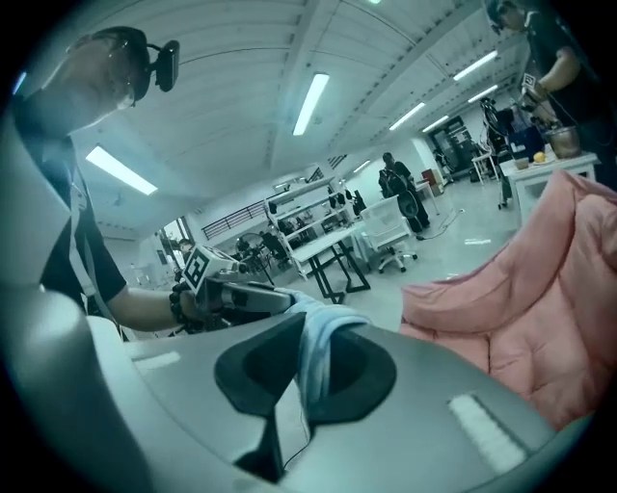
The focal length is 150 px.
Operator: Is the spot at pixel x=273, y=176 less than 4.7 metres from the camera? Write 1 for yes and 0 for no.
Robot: 1
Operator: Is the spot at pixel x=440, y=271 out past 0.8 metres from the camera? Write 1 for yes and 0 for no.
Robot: 1
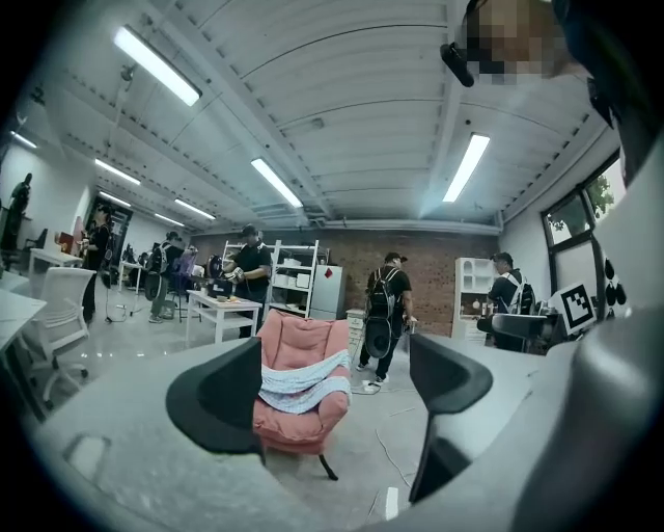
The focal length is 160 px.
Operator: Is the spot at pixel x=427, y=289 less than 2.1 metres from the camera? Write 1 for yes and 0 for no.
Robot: 0
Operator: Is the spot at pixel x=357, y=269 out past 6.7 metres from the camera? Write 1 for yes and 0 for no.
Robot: 0
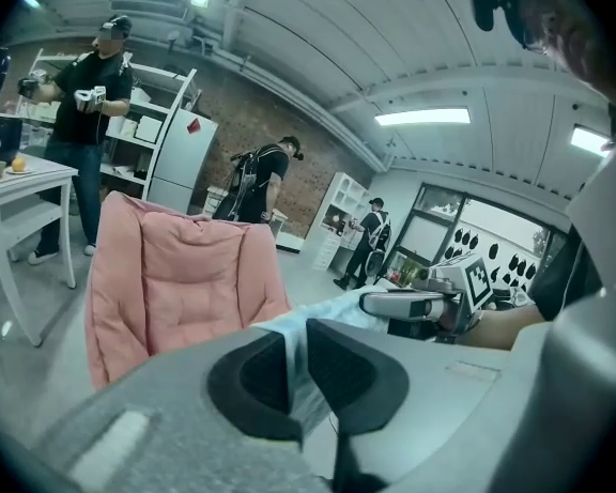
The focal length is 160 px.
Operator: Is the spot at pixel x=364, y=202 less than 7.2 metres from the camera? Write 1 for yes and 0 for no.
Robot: 1
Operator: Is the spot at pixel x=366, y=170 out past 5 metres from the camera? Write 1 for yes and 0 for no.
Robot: 0
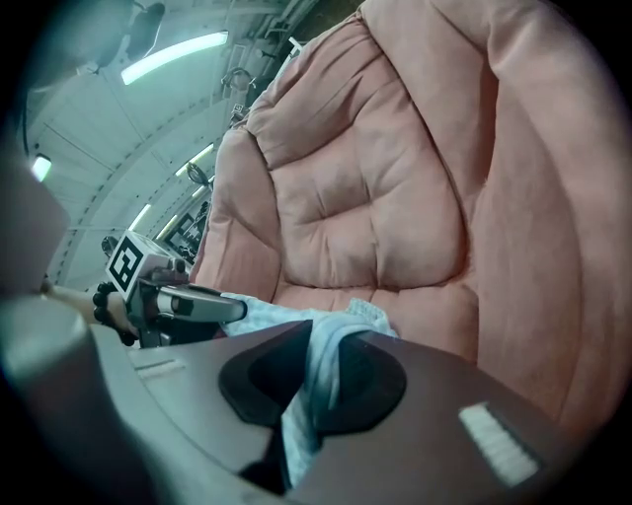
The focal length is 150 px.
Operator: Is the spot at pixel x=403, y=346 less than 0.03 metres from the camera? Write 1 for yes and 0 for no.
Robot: 0
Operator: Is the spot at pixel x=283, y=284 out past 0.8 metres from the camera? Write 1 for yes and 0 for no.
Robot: 0
